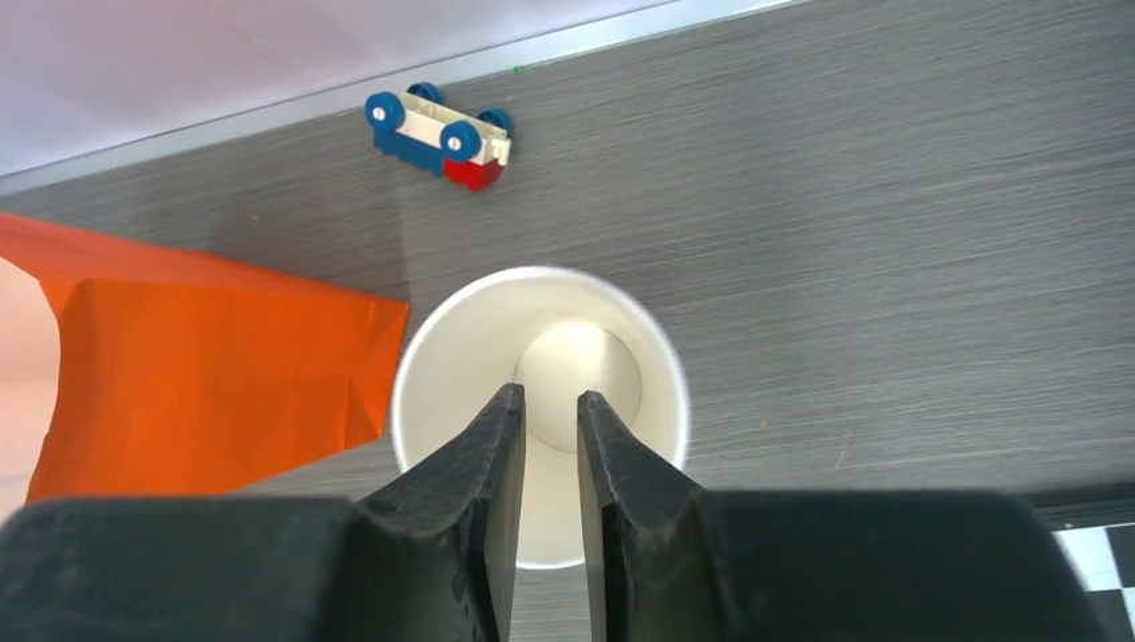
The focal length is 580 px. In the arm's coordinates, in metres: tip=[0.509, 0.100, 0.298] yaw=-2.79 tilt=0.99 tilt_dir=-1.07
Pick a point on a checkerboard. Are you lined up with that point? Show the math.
Checkerboard: at (1094, 534)
Spot straight below the gripper: (640, 389)
Error right in the picture ≈ 0.269 m
Error up in the picture ≈ -0.087 m
Picture right, in the arm's axes = (cos(yaw), sin(yaw)) = (cos(-2.79), sin(-2.79)) = (-0.939, -0.344)
Picture up, in the arm's axes = (-sin(yaw), cos(yaw)) = (0.344, -0.939)
Move = error right × picture right + error up × picture up = 0.269 × (-0.939, -0.344) + (-0.087) × (0.344, -0.939) = (-0.283, -0.011) m
Goal = tip + move = (0.509, 0.100) + (-0.283, -0.011) = (0.226, 0.089) m
Distance to move = √((-0.283)² + (-0.011)²) = 0.283 m
Lined up (within 0.02 m)? 0.283 ≥ 0.02, so no
